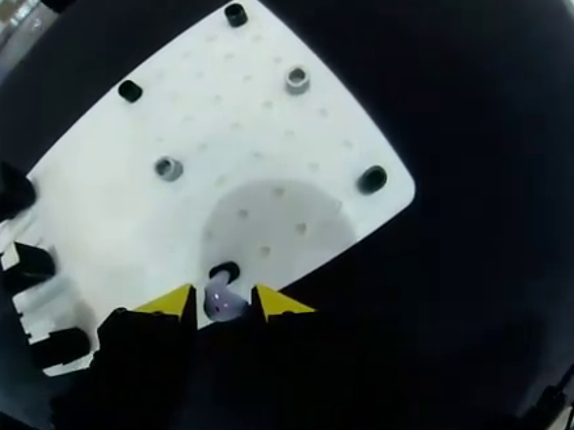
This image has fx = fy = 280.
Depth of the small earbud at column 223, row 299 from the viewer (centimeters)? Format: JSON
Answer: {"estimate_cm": 9.7}
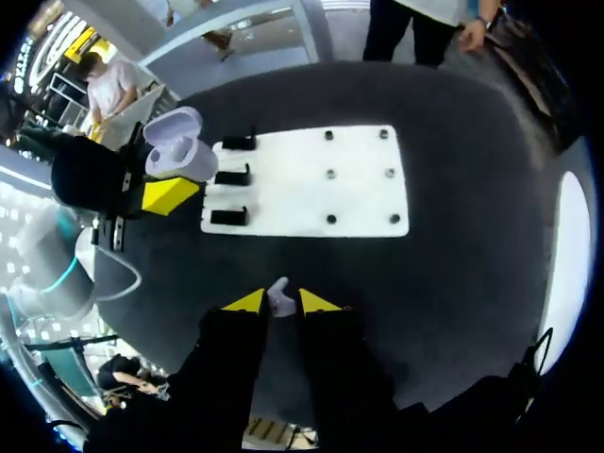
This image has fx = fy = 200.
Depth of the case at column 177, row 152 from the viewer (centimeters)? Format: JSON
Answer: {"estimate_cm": 10.5}
